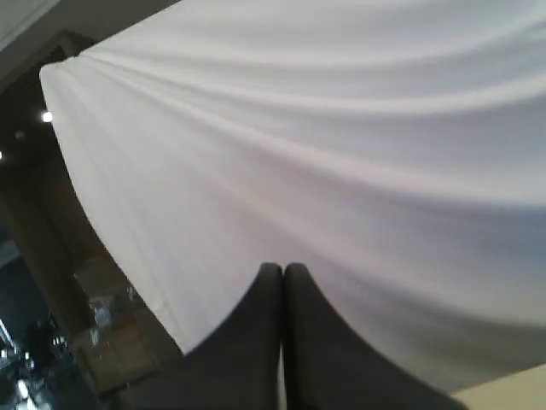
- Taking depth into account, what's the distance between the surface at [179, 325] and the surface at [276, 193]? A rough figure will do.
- 18 inches
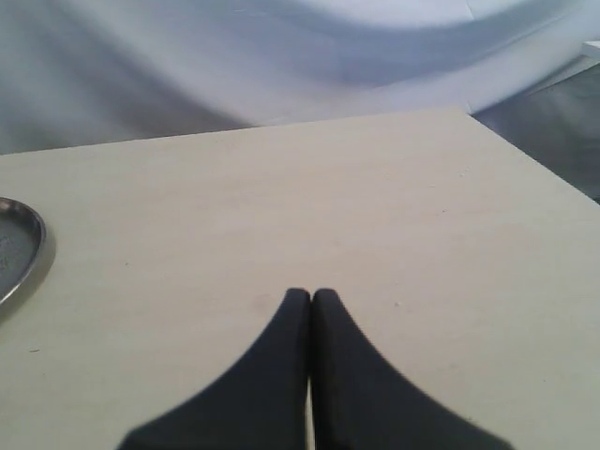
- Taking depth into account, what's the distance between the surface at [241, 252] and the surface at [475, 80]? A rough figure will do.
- 35 inches
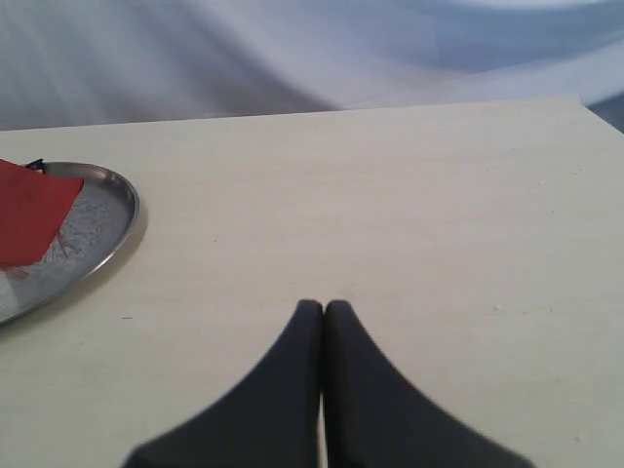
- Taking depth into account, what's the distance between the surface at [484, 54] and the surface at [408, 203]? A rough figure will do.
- 27 inches
